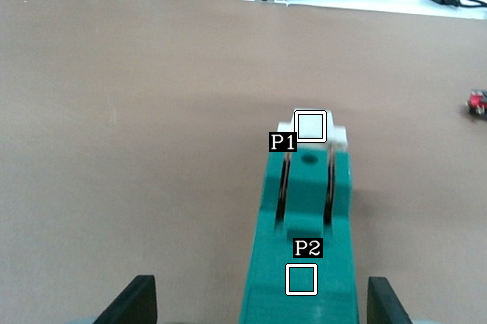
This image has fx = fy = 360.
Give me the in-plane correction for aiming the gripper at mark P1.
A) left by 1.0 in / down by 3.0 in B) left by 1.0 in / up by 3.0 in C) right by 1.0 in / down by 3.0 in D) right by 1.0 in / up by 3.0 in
D)
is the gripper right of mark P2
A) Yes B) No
B)
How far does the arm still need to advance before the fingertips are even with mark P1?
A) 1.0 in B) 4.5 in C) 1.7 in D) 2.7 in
C)
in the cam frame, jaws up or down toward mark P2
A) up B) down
A)
